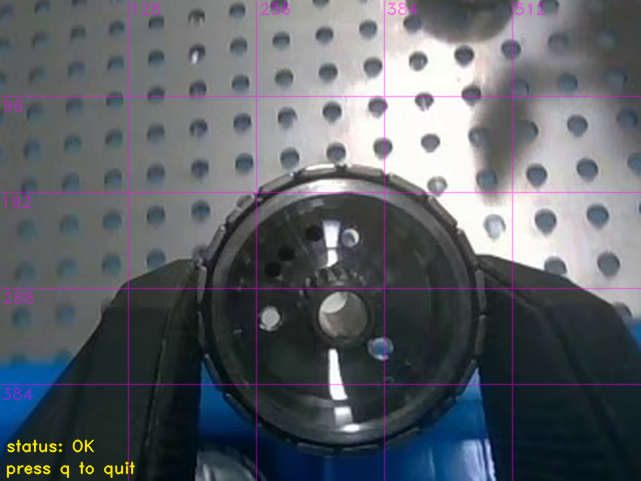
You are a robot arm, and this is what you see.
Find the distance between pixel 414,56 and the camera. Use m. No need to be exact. I'd say 0.26 m.
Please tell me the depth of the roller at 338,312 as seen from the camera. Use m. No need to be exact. Maybe 0.10 m.
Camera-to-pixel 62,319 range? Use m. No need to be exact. It's roughly 0.24 m from the lens.
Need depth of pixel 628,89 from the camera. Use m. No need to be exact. Pixel 628,89 sits about 0.24 m away.
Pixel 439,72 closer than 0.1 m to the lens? no
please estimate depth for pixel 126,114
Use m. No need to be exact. Pixel 126,114 sits about 0.26 m away.
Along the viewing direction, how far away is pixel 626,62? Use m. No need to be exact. 0.25 m.
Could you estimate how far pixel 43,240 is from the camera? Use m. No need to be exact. Approximately 0.25 m.
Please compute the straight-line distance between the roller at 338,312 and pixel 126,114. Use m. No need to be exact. Best guess: 0.18 m.
